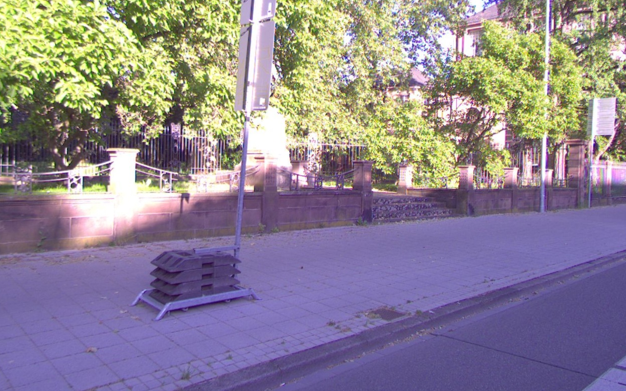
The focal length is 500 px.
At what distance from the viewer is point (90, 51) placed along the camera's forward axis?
230 inches

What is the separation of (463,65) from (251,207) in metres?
12.4

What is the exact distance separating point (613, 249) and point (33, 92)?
1014 centimetres

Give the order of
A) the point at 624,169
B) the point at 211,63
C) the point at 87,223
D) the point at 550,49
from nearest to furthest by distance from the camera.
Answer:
the point at 87,223 → the point at 211,63 → the point at 550,49 → the point at 624,169

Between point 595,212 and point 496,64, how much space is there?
605 centimetres

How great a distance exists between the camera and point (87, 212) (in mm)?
7418

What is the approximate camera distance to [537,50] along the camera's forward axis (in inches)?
759

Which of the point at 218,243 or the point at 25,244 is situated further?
the point at 218,243

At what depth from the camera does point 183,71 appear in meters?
11.4

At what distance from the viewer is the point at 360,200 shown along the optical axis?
11816mm

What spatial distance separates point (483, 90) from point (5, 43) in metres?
16.1

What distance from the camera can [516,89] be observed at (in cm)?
1728

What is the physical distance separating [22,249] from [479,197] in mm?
12760

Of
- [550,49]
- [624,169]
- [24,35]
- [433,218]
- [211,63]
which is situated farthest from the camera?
[624,169]

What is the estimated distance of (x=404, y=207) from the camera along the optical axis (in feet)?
46.5

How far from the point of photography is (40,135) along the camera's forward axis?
1102 cm

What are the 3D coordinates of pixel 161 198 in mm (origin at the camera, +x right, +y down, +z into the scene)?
(-2534, 39, 8244)

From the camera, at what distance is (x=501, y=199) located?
16735 millimetres

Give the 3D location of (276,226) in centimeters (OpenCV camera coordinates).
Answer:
(-73, 59, 1001)

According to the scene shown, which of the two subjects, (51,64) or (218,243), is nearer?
(51,64)

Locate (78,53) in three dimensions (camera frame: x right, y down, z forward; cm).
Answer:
(-273, -160, 560)

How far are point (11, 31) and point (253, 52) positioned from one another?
3045 mm
